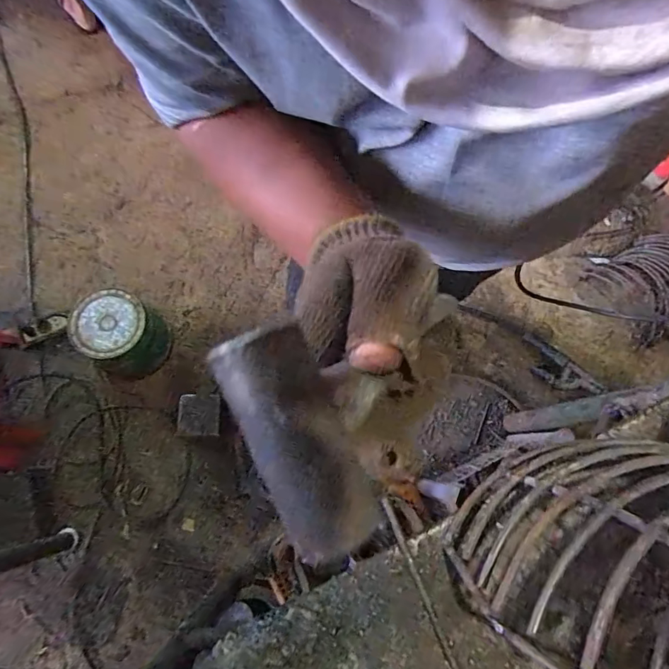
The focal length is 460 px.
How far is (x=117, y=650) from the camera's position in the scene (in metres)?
1.016

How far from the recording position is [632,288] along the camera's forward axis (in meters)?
1.260

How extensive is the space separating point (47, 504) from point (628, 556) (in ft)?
3.793

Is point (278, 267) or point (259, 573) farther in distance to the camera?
point (278, 267)

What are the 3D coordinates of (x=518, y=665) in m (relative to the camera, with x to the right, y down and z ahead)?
(0.113, 0.205, 0.284)

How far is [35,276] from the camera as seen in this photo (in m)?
1.233

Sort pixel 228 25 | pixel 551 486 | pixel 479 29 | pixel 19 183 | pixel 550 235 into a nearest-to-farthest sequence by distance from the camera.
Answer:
pixel 479 29 < pixel 228 25 < pixel 551 486 < pixel 550 235 < pixel 19 183

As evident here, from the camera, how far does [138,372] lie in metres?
1.152

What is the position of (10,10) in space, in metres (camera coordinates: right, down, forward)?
(-1.070, -1.067, 1.516)

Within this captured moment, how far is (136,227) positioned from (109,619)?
985 mm

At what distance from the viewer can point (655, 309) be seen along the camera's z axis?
4.067 ft

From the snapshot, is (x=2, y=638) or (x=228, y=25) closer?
(x=228, y=25)

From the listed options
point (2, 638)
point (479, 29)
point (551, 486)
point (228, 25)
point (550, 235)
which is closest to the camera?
point (479, 29)

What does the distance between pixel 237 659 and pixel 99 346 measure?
35.95 inches

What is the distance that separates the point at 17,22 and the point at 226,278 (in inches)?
46.16

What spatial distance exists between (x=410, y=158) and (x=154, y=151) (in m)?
1.300

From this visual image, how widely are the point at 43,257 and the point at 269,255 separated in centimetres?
60.6

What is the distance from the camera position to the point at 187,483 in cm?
115.0

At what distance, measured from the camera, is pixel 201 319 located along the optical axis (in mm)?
1228

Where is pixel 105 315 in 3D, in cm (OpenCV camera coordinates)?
(-52.3, -4.4, 104.7)

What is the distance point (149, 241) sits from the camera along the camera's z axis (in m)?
1.299

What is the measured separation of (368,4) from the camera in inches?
7.28

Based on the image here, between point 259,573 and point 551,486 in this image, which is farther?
point 259,573
